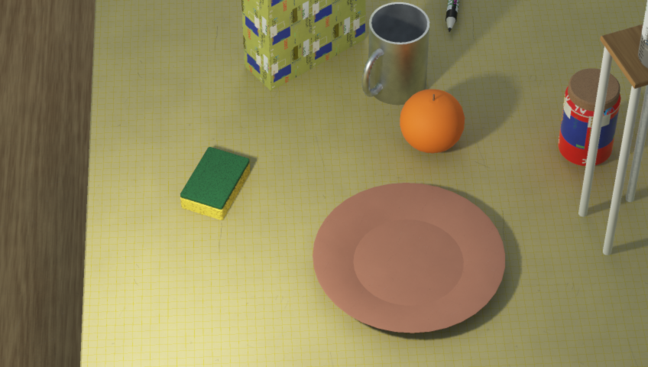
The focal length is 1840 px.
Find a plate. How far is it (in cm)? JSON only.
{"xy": [409, 258], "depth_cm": 228.8}
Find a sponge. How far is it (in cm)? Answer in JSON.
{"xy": [215, 183], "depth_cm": 233.9}
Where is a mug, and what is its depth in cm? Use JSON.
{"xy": [396, 53], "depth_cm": 239.3}
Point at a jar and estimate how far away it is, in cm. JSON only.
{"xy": [584, 116], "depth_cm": 231.8}
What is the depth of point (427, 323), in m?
2.209
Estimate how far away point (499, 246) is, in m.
2.283
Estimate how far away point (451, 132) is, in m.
2.362
